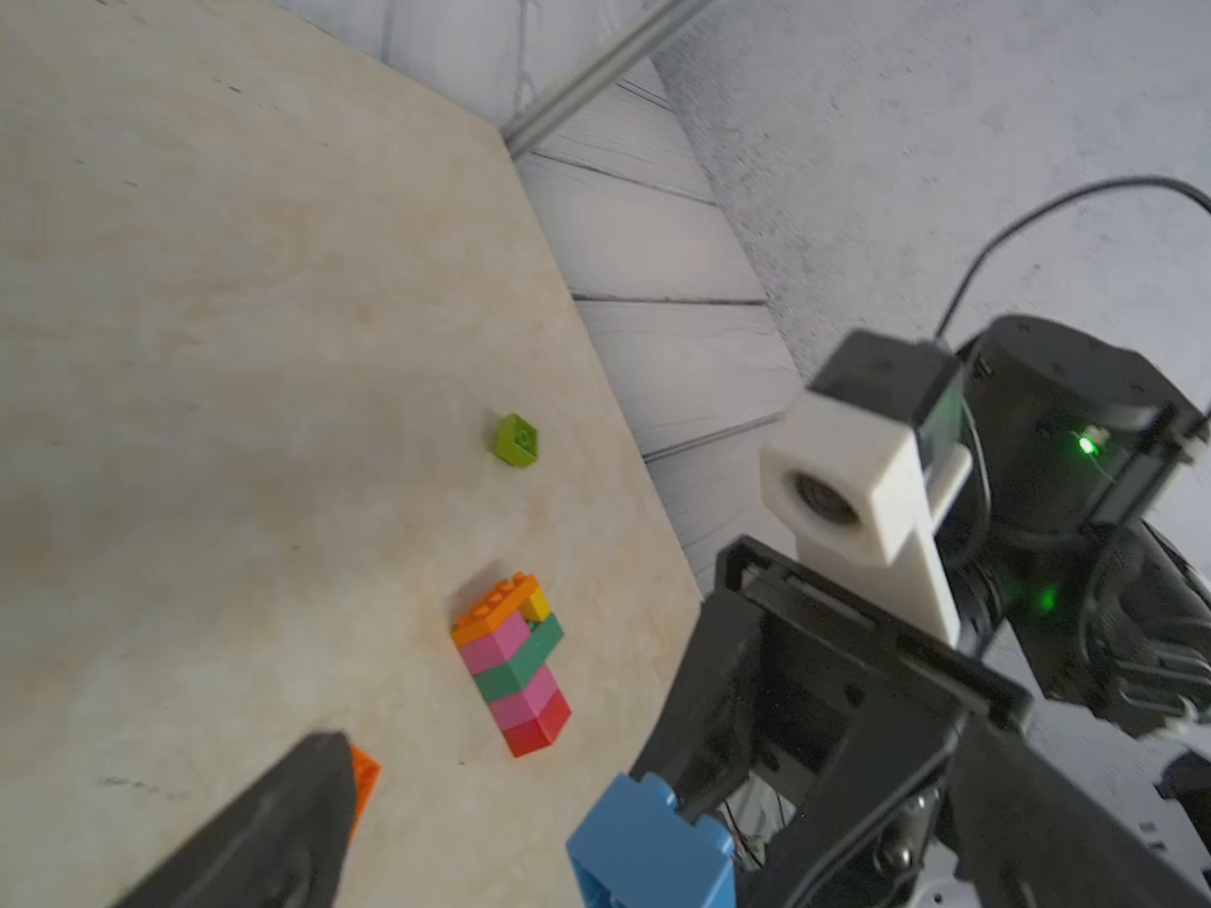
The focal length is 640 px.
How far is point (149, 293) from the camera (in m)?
0.334
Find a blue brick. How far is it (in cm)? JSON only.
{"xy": [653, 866], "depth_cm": 13.3}
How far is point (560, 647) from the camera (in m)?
0.505
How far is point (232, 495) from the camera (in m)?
0.328
